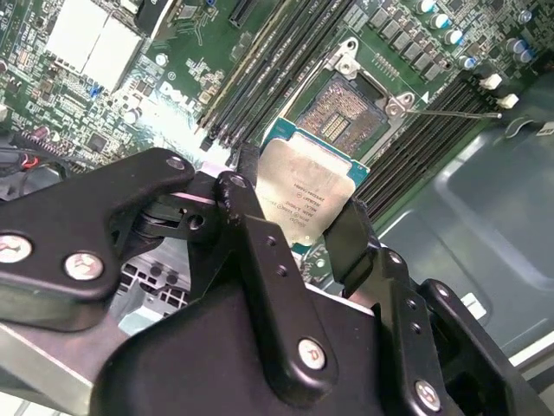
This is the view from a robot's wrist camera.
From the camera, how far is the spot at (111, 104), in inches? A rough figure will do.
9 in
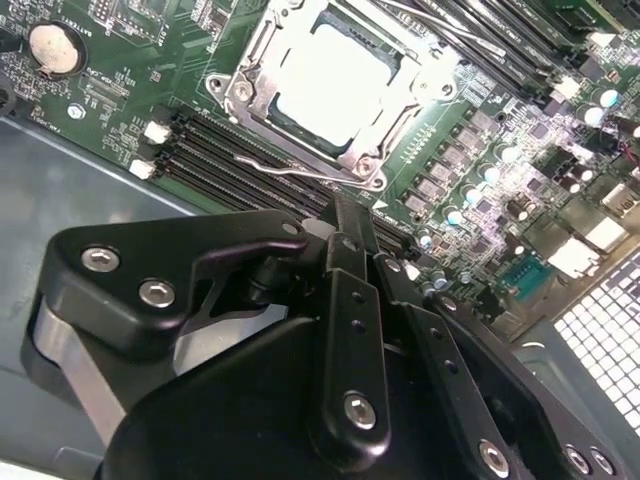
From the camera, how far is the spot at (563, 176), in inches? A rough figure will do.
8 in
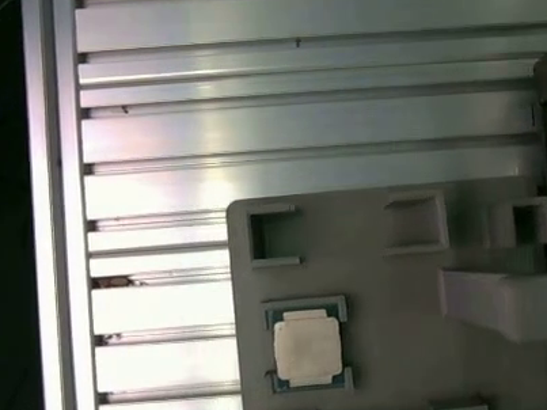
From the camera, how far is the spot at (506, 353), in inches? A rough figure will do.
14 in
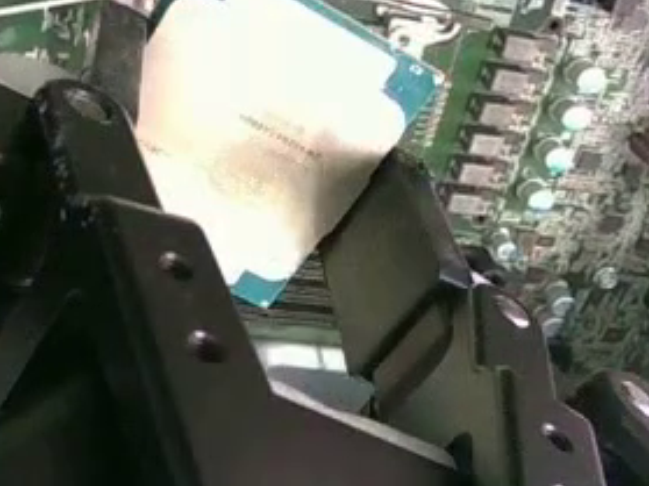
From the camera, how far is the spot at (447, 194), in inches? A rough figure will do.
12 in
